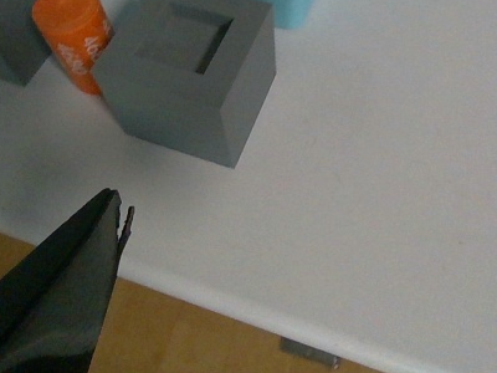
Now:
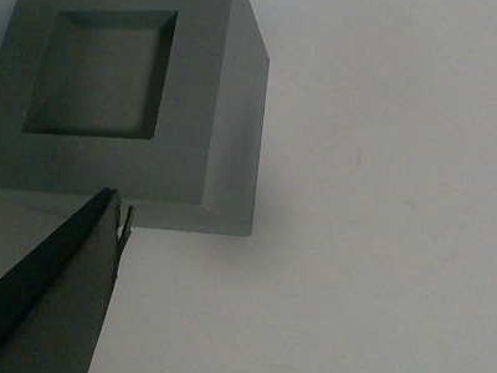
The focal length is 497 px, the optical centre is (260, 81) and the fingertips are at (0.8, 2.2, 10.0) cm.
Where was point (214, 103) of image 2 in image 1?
[240, 65]
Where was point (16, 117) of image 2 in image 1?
[133, 47]
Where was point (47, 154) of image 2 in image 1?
[146, 68]
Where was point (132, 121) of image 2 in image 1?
[193, 66]
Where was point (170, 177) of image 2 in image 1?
[208, 92]
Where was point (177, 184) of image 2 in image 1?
[210, 96]
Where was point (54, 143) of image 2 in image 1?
[151, 64]
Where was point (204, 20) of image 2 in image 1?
[246, 25]
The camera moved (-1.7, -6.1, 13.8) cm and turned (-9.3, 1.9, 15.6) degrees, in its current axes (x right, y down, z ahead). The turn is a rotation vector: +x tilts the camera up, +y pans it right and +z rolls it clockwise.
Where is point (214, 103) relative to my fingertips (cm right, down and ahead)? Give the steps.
In image 1: (240, 65)
Lens distortion: small
Without the rotation = (240, 65) rotated by (9.3, -1.9, -15.6) degrees = (208, -8)
Shift in y = -8 - 103 = -111 px
Pixels from centre = -8 - 81 = -89 px
Depth = (focal length * move down - pixels from centre * move ahead) / shift = (497 * (-6.1) - (-89) * 13.8) / (-111) = (-3031.7 - (-1228.2)) / (-111) = -1803.5 / (-111) = 16.2 cm
Right of the camera = (x - centre x) * depth / focal length = (214 - 260) * 16.2 / 497 = -1.5 cm
Down from the camera = (y - centre y) * depth / focal length = (103 - 81) * 16.2 / 497 = 0.7 cm
From the fingertips = (right, down, depth) - fingertips = (-1.5, 0.7, 16.2) - (0.8, 2.2, 10.0) = (-2.3, -1.5, 6.2) cm
Between the fingers? no
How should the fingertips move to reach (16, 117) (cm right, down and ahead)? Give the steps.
In image 1: (133, 47)
Lens distortion: small
Without the rotation = (133, 47) rotated by (9.3, -1.9, -15.6) degrees = (97, 4)
Shift in y = 4 - 117 = -113 px
Pixels from centre = 4 - 81 = -77 px
Depth = (focal length * move down - pixels from centre * move ahead) / shift = (497 * (-6.1) - (-77) * 13.8) / (-113) = (-3031.7 - (-1062.6)) / (-113) = -1969.1 / (-113) = 17.4 cm
Right of the camera = (x - centre x) * depth / focal length = (16 - 260) * 17.4 / 497 = -8.5 cm
Down from the camera = (y - centre y) * depth / focal length = (117 - 81) * 17.4 / 497 = 1.3 cm
From the fingertips = (right, down, depth) - fingertips = (-8.5, 1.3, 17.4) - (0.8, 2.2, 10.0) = (-9.3, -0.9, 7.4) cm
Between the fingers? no
